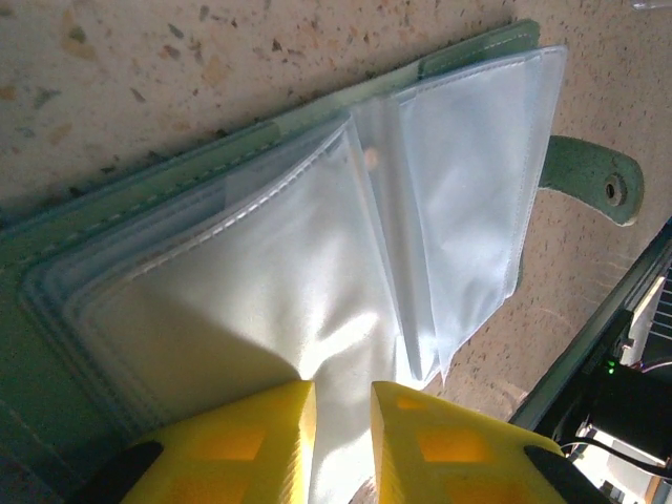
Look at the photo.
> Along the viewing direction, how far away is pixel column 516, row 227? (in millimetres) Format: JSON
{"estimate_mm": 155}
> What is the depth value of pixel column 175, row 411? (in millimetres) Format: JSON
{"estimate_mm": 79}
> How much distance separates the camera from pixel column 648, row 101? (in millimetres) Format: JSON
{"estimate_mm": 262}
